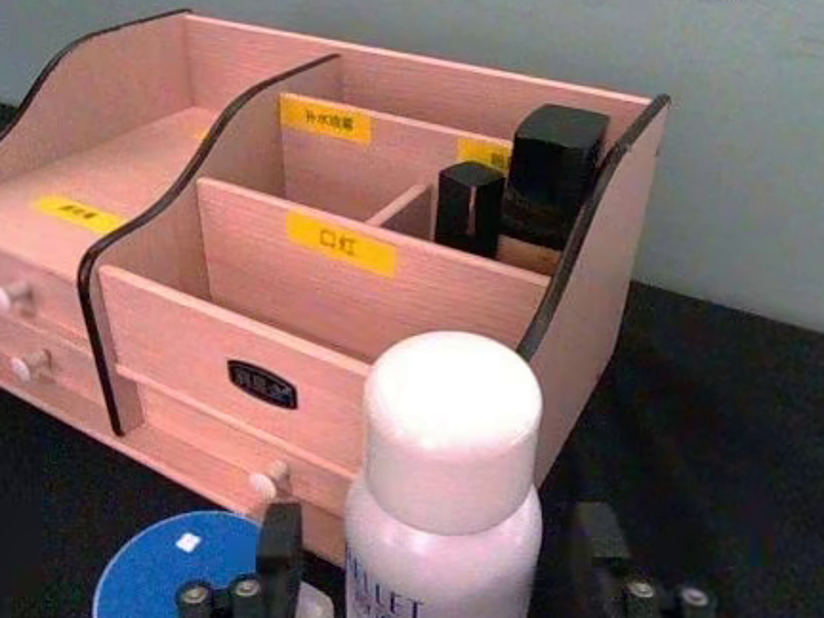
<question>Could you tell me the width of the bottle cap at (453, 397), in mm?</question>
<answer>Just about 35 mm.</answer>
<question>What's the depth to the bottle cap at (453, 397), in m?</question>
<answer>Roughly 0.155 m.</answer>
